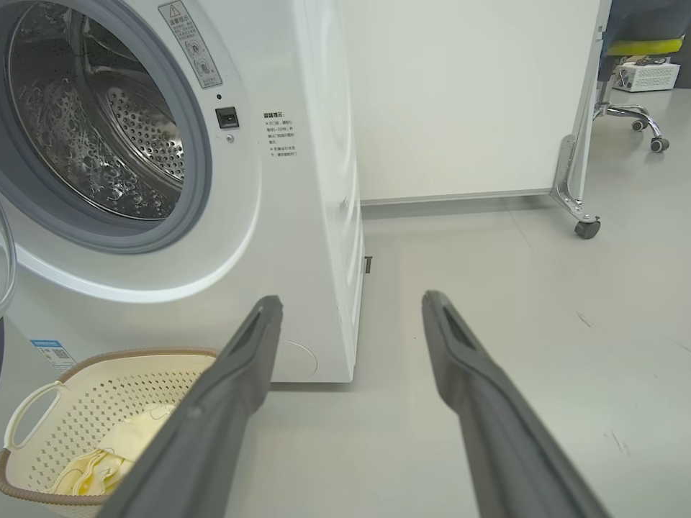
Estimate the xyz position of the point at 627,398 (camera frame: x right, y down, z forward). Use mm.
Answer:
(436, 217, 538)

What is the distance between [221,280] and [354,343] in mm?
267

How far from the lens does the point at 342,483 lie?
492 millimetres

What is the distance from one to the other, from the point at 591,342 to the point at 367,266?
0.50 m

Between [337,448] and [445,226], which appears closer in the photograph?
[337,448]

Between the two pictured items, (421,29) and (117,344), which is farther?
(421,29)

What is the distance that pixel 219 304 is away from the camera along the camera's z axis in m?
0.52

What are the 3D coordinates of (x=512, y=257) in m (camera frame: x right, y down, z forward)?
(0.416, -0.003, 0.884)

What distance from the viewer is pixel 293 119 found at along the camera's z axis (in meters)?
0.36

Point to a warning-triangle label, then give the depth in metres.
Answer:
(191, 43), 0.347 metres

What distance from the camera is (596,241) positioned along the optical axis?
0.90 m

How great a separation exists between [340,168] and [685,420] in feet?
2.05

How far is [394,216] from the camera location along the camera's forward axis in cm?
114.3

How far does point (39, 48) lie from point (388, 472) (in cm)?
81.7

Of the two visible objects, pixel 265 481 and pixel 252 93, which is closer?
pixel 252 93

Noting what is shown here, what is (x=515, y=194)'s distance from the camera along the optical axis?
104.5 cm

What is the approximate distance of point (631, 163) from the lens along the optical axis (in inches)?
49.67

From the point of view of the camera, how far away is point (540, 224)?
1.00 m

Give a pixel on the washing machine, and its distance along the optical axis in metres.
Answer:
(296, 215), 0.426 metres
